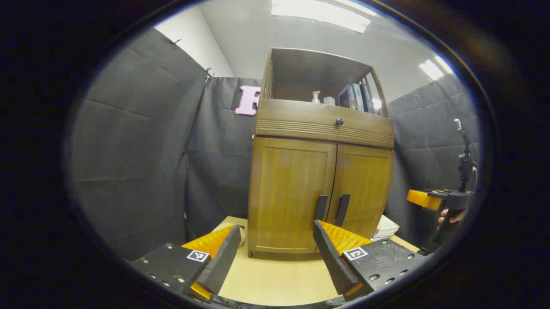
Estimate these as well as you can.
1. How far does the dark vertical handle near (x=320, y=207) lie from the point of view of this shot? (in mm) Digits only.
422
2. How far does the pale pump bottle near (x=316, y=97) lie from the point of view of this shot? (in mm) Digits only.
686
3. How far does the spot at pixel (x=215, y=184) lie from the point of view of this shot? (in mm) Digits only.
947
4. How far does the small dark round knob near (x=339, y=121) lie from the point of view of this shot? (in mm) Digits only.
440
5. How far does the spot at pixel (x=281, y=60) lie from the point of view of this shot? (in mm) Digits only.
626
